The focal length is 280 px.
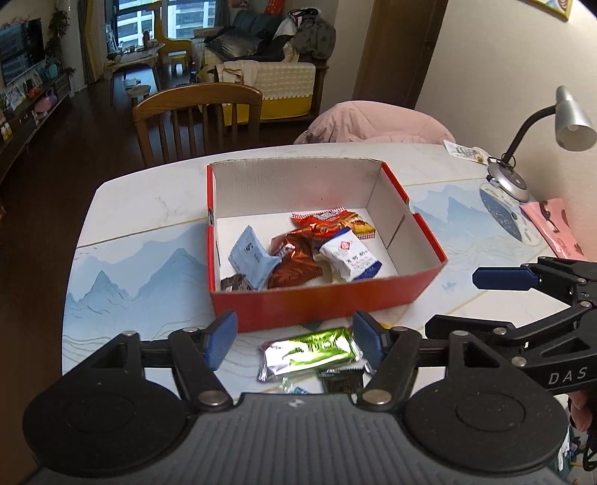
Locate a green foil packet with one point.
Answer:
(310, 349)

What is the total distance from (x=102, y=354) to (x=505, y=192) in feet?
3.113

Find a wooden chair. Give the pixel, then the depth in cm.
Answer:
(197, 95), 79.1 cm

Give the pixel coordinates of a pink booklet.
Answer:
(556, 228)

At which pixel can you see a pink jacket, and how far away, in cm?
(373, 123), 81.5 cm

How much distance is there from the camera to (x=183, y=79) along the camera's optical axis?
9.821 ft

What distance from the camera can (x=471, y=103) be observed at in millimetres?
881

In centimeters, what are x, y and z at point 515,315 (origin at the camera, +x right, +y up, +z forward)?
(41.2, -12.4, 39.1)

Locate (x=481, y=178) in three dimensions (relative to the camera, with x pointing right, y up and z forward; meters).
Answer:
(0.555, 0.210, 0.683)

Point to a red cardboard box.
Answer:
(317, 299)

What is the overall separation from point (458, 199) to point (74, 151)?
2733 mm

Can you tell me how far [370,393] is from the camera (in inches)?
2.43

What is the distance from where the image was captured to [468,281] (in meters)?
0.429

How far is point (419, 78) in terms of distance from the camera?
2.150 m

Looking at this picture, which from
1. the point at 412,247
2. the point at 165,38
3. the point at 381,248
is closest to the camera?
the point at 412,247

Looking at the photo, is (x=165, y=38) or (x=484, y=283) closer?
(x=484, y=283)

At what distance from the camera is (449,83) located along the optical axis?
941 millimetres

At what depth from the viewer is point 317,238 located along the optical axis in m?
0.378

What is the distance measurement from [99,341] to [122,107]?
10.277 ft

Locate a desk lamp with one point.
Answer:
(511, 179)

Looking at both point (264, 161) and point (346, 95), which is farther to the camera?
point (346, 95)

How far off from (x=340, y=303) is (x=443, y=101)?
119.5cm

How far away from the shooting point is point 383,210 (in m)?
0.445
